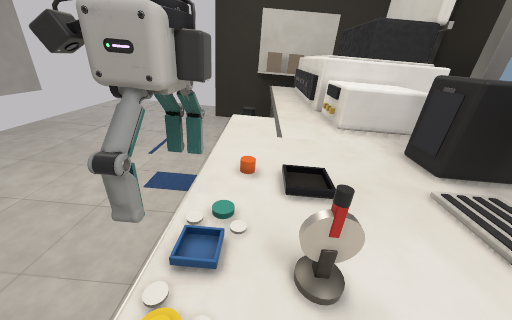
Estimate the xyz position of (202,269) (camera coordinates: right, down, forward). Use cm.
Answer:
(-11.2, 22.8, 44.9)

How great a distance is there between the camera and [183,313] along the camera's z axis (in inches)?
14.62

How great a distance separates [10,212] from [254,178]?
1.96 meters

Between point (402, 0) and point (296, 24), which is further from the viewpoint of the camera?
point (296, 24)

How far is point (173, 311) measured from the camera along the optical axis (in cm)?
35.0

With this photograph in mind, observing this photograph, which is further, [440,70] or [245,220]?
[440,70]

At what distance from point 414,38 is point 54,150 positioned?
3889 millimetres

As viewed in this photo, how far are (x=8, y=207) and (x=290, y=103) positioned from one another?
8.123 feet

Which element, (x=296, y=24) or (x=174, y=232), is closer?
(x=174, y=232)

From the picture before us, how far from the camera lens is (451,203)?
2.317ft

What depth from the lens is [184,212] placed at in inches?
23.73

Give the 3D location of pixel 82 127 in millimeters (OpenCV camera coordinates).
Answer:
(-2592, -486, 3219)

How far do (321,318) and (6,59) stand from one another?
7.18m

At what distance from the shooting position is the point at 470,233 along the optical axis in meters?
0.62

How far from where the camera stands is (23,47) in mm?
4822

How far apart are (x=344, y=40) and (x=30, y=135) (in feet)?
13.70

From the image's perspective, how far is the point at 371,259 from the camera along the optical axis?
508 millimetres

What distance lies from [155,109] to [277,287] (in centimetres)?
477.9

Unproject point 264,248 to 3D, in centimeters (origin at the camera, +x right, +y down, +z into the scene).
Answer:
(2.0, 21.0, 51.2)

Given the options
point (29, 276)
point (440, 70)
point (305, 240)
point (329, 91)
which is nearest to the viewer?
point (305, 240)

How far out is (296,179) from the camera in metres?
0.80

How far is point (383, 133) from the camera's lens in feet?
4.90

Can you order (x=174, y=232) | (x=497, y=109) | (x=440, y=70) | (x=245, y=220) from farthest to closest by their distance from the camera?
1. (x=440, y=70)
2. (x=497, y=109)
3. (x=245, y=220)
4. (x=174, y=232)
